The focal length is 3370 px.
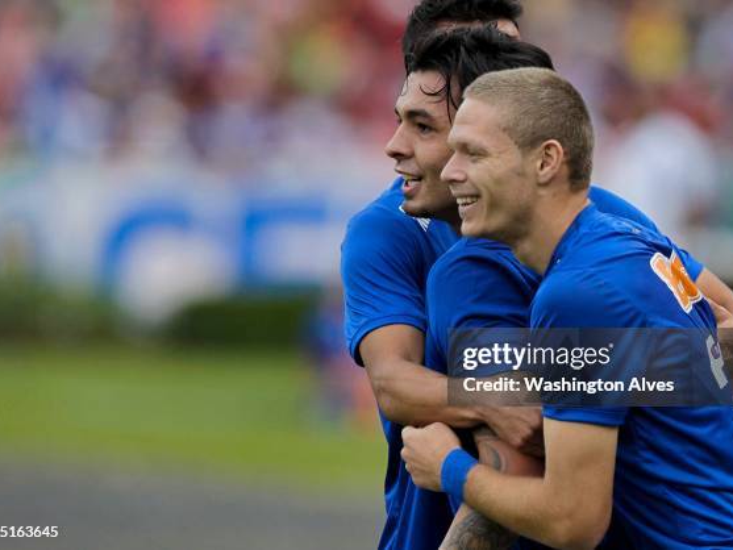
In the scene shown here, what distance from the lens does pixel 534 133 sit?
27.5 ft

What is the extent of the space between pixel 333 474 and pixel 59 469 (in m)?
2.01

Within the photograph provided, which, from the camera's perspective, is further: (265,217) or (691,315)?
(265,217)

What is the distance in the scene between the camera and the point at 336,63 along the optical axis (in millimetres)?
38563

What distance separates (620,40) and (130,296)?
23.0 ft

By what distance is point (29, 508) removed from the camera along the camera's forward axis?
2251 centimetres

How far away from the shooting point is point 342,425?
92.9 ft

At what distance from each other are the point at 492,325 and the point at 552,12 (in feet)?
99.2

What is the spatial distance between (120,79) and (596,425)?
29524mm

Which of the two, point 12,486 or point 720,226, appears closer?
point 12,486

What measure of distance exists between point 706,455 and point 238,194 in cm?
2636

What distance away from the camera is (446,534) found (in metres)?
8.98

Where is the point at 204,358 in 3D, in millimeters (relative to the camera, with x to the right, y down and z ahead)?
(-1688, 871, 35192)

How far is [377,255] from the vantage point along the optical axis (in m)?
9.74

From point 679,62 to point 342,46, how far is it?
407cm

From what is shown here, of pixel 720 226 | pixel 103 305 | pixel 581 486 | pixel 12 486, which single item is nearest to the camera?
pixel 581 486

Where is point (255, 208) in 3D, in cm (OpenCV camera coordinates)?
(-112, -68, 3432)

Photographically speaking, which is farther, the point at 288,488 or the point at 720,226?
the point at 720,226

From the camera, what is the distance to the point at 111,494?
23583mm

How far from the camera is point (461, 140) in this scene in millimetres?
8538

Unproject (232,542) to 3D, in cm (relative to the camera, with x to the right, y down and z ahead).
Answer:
(-84, 167, 2105)

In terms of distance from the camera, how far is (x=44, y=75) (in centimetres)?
3654

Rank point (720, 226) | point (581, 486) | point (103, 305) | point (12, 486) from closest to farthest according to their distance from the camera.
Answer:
point (581, 486) < point (12, 486) < point (720, 226) < point (103, 305)
